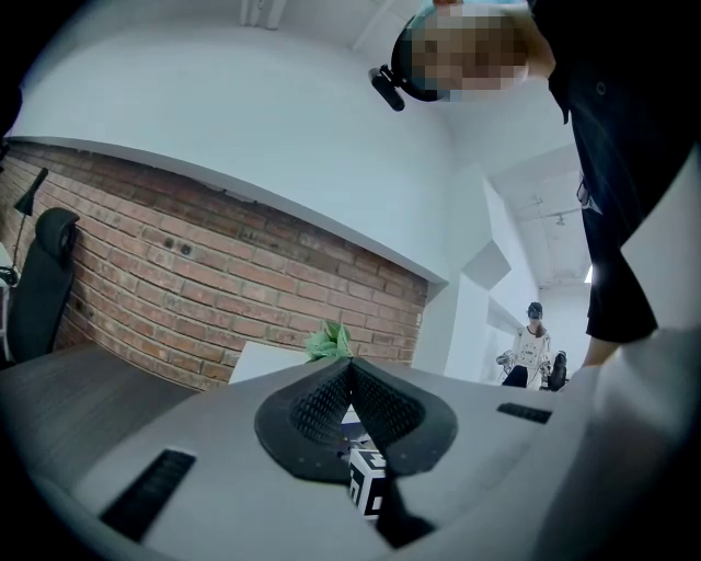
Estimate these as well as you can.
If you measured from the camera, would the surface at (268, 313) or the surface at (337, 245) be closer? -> The surface at (268, 313).
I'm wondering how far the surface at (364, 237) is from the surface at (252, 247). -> 376 mm.
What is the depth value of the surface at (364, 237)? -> 551 mm.
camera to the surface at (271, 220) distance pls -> 523 mm.
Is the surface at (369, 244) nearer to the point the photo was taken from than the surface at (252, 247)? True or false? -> False.
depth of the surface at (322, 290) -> 594 mm.
